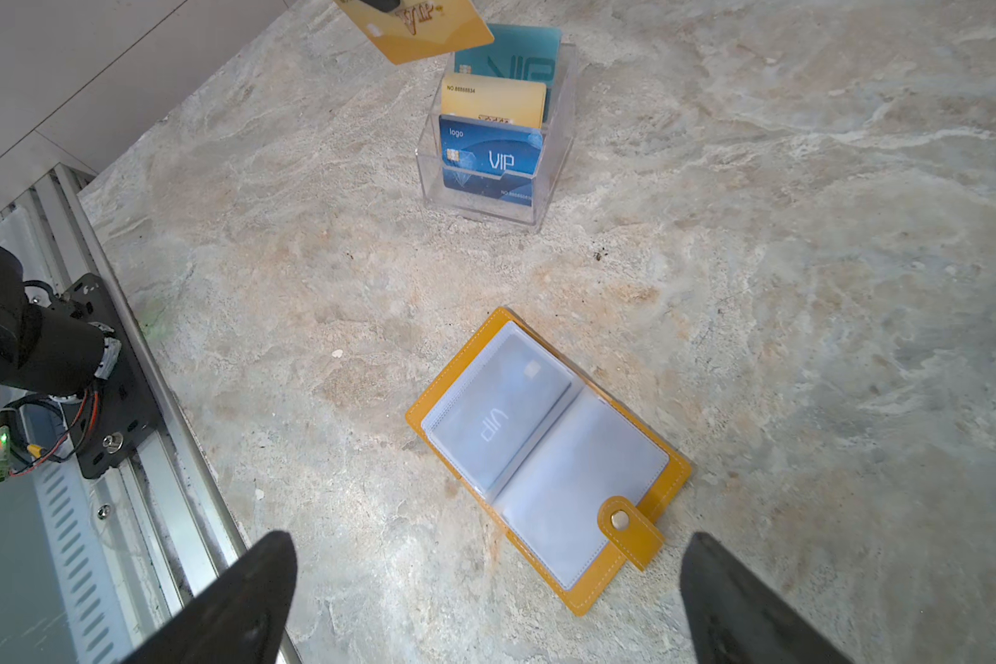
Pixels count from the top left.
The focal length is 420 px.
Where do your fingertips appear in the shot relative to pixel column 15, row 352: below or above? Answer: below
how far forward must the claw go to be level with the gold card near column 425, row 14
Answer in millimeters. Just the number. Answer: 220
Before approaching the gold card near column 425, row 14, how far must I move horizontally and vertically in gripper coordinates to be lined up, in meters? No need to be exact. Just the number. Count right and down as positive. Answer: (-0.03, -0.12)
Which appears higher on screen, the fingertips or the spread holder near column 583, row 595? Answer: the fingertips
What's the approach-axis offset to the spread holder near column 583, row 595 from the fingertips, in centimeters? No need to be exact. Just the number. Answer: 9
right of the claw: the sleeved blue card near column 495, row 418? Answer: yes
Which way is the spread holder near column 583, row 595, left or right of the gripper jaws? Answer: right
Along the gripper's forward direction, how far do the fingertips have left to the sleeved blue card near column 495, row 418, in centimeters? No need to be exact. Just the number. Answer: 16
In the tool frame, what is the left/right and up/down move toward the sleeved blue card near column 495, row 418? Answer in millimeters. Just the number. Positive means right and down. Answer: (14, 100)
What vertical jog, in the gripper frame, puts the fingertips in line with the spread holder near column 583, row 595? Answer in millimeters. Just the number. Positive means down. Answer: 157
